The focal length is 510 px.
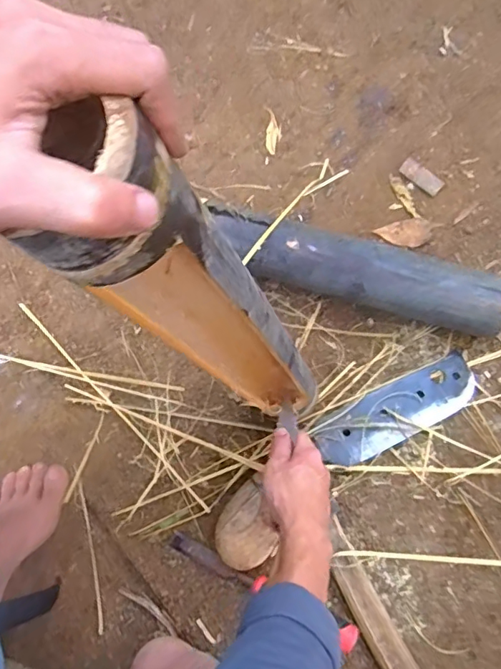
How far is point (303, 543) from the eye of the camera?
1.480 feet

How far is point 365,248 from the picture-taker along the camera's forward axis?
2.099 ft

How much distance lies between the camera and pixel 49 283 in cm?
74.1

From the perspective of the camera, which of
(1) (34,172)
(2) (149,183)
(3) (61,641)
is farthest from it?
(3) (61,641)

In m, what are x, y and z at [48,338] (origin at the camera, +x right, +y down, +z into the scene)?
(-0.285, 0.006, 0.715)

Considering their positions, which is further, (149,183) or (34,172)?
(149,183)

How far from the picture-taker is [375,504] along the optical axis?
61.7 centimetres

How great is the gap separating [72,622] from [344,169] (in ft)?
2.322

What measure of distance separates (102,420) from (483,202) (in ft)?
2.025

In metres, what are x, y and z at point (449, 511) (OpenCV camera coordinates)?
(0.237, 0.211, 0.605)

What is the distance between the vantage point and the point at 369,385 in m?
0.662

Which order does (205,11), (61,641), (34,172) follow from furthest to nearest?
(205,11) → (61,641) → (34,172)

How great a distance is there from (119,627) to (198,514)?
0.528 feet

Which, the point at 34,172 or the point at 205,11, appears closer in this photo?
the point at 34,172

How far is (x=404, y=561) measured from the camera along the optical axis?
0.591 metres

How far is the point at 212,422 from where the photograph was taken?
66.3cm

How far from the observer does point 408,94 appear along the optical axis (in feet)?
2.567

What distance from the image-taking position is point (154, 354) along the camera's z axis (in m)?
0.695

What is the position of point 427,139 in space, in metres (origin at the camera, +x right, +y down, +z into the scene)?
(0.267, -0.294, 0.765)

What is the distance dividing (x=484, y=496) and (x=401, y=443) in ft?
0.366

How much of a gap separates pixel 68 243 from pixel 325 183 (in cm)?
60.7

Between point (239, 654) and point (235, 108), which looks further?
point (235, 108)

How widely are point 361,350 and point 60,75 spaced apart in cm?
54.9
